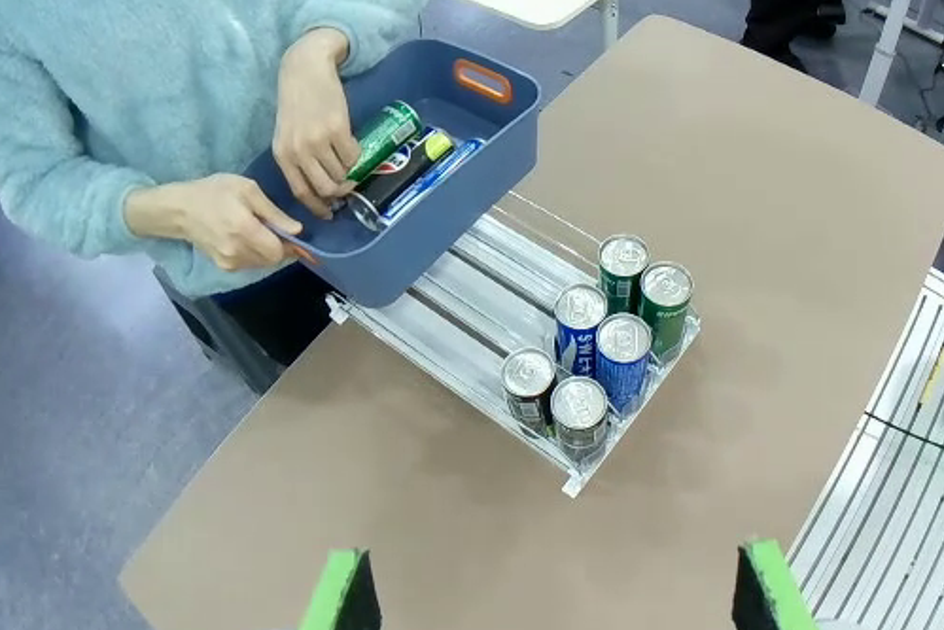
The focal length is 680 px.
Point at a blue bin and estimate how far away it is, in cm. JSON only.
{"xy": [464, 93], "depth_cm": 73.8}
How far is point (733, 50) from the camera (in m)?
1.027
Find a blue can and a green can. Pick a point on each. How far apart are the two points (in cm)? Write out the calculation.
Blue can: pixel (623, 339), depth ≈ 62.8 cm
Green can: pixel (664, 288), depth ≈ 65.2 cm
Difference across the image ≈ 6.6 cm
Depth difference = 65.2 - 62.8 = 2.4 cm
Distance = sqrt(difference across the image^2 + depth difference^2) = sqrt(6.6^2 + 2.4^2) = 7.0 cm
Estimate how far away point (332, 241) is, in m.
0.667
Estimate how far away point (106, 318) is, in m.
1.912
